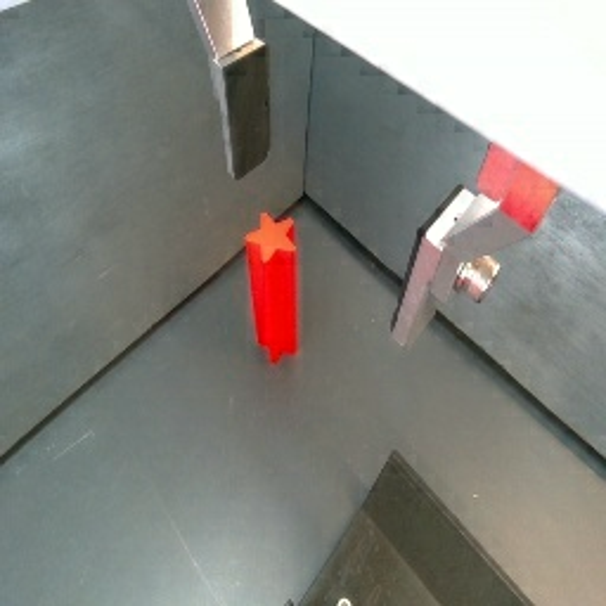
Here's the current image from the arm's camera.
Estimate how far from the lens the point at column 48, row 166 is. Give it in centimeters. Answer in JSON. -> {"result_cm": 28.6}
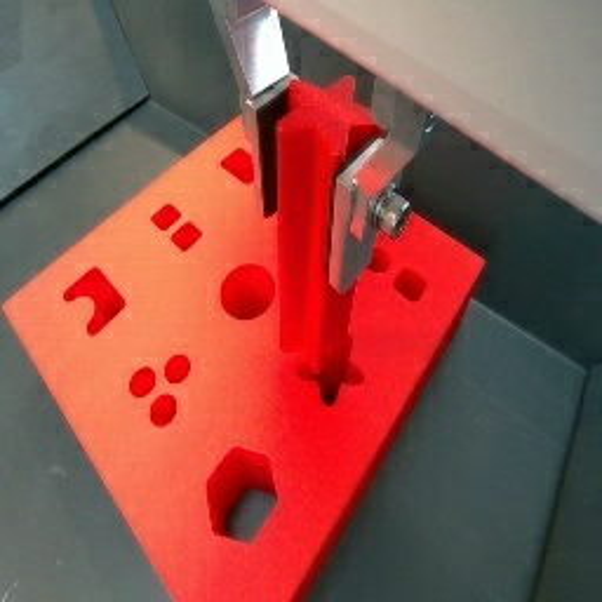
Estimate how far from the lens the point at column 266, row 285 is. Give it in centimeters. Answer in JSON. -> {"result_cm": 25.2}
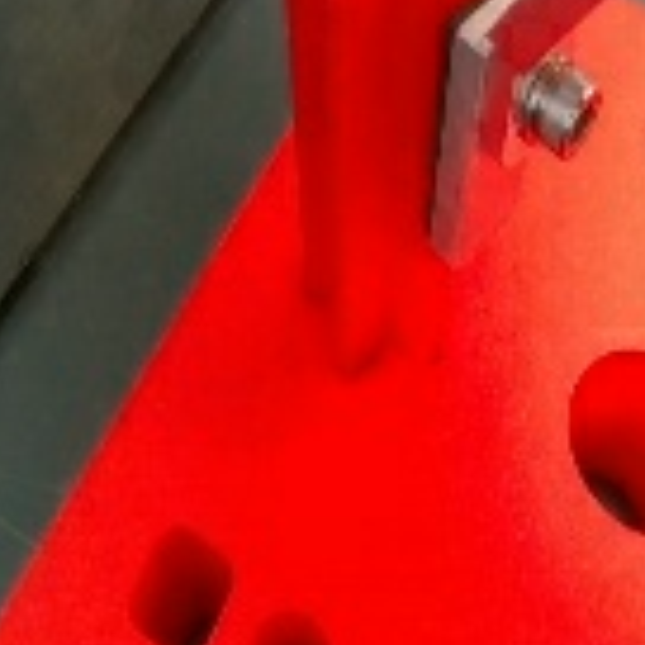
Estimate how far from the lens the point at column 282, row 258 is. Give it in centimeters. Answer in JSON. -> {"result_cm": 18.5}
